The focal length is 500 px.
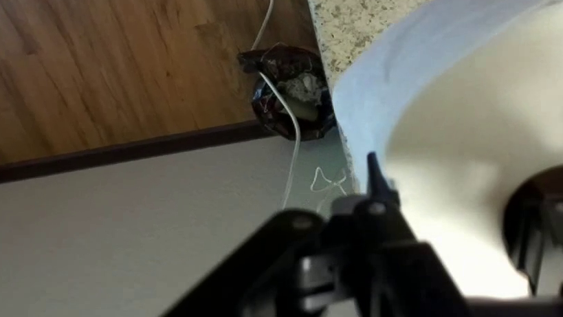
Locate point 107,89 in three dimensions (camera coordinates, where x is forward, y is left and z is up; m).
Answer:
(1.571, 0.511, 0.209)

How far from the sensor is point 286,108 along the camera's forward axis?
1.214 metres

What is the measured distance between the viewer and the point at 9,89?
5.291 ft

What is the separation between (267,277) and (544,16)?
0.321 ft

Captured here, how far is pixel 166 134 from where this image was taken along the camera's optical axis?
1.625m

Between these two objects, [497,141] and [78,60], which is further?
[78,60]

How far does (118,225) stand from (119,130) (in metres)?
0.467

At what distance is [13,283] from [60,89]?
643 millimetres

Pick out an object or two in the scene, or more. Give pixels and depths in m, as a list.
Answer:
- held roll [445,135]: 0.141 m

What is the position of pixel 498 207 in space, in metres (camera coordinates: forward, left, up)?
(0.145, -0.064, -0.015)

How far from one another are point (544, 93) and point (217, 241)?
1007 millimetres

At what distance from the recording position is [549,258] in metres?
0.113

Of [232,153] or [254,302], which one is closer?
[254,302]

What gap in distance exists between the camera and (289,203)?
1.122 metres

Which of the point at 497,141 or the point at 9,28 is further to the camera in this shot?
the point at 9,28

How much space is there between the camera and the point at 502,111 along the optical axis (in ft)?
0.443

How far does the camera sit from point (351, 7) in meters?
0.464

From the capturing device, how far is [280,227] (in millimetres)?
118
